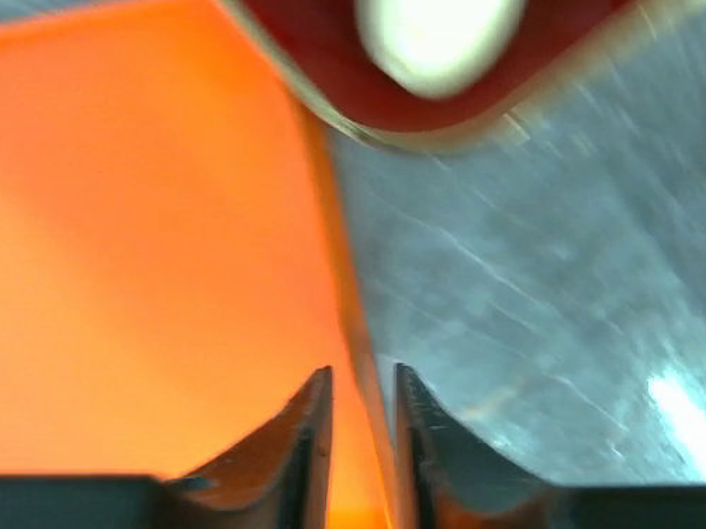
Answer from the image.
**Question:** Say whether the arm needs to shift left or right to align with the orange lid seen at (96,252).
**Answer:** Left.

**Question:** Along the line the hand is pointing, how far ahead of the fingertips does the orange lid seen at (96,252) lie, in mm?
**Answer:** 46 mm.

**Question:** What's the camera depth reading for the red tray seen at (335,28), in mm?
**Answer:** 122 mm.

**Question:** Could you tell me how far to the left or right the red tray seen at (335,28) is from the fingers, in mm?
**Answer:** 6 mm left.

